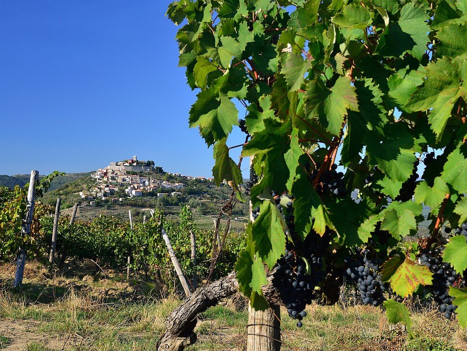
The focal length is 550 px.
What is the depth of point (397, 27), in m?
1.040
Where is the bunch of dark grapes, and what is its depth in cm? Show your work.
Pixel: (300, 276)
Opposite edges: (289, 314), (313, 231)
Size in the image = √((313 - 289)² + (314 - 231)²) = 86 px
Physical size ≈ 17.3 cm
Depth = focal length · physical size / size in the image = 550 · 17.3 / 86 = 110.6 cm
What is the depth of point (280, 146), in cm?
103.6
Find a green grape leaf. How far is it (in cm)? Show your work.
Pixel: (437, 93)
Opposite edges: (433, 131), (447, 58)
Size in the image = √((447 - 433)² + (131 - 58)²) = 74 px
Physical size ≈ 13.5 cm
Depth = focal length · physical size / size in the image = 550 · 13.5 / 74 = 100.3 cm
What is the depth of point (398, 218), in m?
1.047
